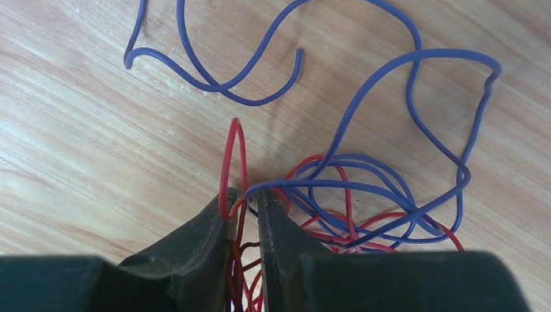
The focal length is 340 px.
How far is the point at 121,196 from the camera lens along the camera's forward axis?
16.4 centimetres

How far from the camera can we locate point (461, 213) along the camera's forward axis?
5.51 inches

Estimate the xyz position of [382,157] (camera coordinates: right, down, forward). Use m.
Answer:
(0.041, 0.000, 0.131)

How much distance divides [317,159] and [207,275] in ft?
0.234

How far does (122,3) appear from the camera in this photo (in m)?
0.112

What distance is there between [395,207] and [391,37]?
7.1 cm

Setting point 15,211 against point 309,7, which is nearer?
point 309,7

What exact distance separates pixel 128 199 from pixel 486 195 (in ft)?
0.516

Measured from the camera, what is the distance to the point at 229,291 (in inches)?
4.61

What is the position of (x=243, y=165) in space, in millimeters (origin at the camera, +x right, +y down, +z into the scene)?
(-13, 4, 141)

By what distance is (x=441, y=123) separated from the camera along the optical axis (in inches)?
4.74

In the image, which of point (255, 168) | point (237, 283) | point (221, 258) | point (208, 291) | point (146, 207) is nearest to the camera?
point (208, 291)

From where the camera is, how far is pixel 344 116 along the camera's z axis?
4.80 inches

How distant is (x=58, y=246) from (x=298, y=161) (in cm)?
15.8

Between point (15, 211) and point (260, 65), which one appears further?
point (15, 211)

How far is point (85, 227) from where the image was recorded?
0.181 m

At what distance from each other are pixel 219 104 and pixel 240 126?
1.2 centimetres

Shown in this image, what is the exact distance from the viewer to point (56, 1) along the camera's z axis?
114mm

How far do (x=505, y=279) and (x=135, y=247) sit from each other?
0.185m

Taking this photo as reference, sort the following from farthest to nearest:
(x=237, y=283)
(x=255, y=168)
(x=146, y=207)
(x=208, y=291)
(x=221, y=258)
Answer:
(x=146, y=207), (x=255, y=168), (x=237, y=283), (x=221, y=258), (x=208, y=291)

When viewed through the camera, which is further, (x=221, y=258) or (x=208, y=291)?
(x=221, y=258)

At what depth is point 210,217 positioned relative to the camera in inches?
4.21

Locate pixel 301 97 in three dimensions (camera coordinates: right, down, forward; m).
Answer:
(0.009, -0.021, 0.122)
